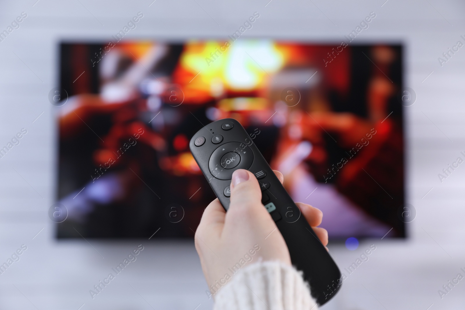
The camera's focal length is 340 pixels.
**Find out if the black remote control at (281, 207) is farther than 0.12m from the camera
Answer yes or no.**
yes

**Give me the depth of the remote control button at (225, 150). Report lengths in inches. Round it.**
The remote control button at (225, 150) sits about 9in away.

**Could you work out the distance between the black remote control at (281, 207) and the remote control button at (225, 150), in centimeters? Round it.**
About 6cm apart.

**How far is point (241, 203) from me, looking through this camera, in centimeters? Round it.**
I'd say 20cm.

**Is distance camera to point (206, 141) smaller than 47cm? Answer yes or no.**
yes

